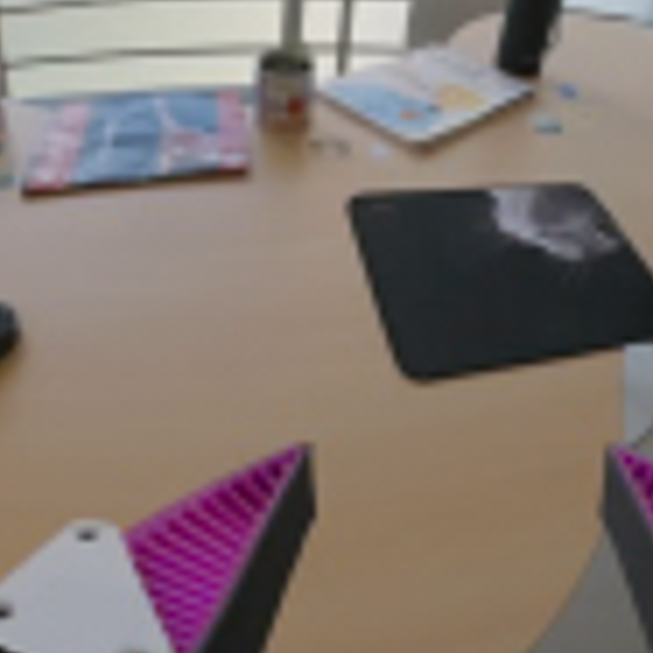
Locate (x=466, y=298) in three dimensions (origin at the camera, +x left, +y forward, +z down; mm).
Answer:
(-127, 552, -25)

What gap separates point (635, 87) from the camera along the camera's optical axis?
908mm

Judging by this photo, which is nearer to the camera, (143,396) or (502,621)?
(502,621)

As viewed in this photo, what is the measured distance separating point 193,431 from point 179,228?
23.9 cm

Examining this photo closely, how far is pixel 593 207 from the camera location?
65.5 centimetres

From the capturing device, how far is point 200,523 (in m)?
0.128

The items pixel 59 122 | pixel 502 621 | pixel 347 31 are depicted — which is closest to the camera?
pixel 502 621

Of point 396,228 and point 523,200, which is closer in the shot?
point 396,228

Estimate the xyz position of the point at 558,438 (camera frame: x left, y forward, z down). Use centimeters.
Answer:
(-17.6, 45.3, 9.2)

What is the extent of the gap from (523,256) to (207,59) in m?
1.770

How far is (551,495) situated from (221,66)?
1.992 metres

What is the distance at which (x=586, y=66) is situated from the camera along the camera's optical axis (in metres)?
0.952

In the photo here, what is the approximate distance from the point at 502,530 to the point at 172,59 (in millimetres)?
2022

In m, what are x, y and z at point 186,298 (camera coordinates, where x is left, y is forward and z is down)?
(0.127, 0.544, -0.022)

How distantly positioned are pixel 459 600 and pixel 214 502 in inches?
11.47

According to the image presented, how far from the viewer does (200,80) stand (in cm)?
206.4

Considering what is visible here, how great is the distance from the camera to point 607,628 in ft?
3.382

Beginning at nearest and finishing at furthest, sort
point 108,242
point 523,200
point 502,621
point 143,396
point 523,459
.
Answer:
1. point 502,621
2. point 523,459
3. point 143,396
4. point 108,242
5. point 523,200

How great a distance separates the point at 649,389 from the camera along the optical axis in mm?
1410

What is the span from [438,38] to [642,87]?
74.6cm

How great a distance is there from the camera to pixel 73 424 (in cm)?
44.9

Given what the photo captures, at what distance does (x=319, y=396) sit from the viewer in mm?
480

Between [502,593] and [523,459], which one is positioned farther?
[523,459]
